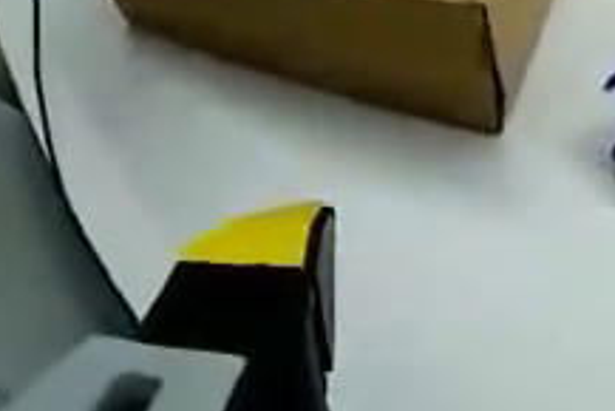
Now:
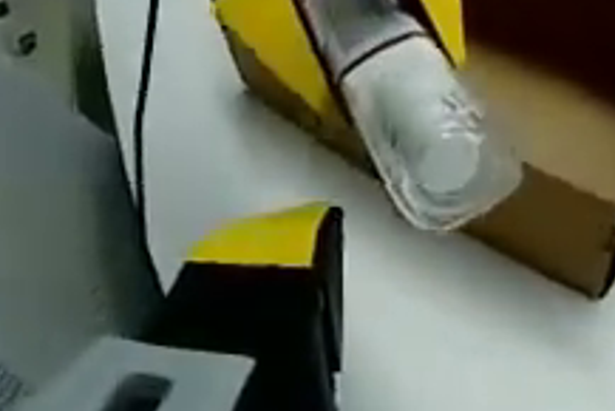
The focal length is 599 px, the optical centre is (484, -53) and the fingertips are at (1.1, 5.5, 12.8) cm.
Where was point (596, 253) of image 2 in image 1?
[471, 77]
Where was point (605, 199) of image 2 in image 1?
[454, 3]
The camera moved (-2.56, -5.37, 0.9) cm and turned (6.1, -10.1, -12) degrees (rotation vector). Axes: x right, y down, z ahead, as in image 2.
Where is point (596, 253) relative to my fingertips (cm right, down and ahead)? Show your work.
Match in image 1: (471, 77)
Lens distortion: too large to triangulate
Estimated depth: about 24.1 cm
Right of the camera: about 5.0 cm
Down from the camera: about 13.8 cm
From the fingertips = (right, down, depth) - fingertips = (5.0, 13.8, 24.1) - (1.1, 5.5, 12.8) = (3.9, 8.3, 11.3) cm
Between the fingers? no
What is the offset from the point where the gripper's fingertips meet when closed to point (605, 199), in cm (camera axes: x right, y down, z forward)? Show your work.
Match in image 1: (454, 3)
Lens distortion: too large to triangulate
Estimated depth: about 22.0 cm
Right of the camera: about 4.8 cm
Down from the camera: about 10.0 cm
From the fingertips = (right, down, depth) - fingertips = (4.8, 10.0, 22.0) - (1.1, 5.5, 12.8) = (3.7, 4.5, 9.2) cm
Between the fingers? no
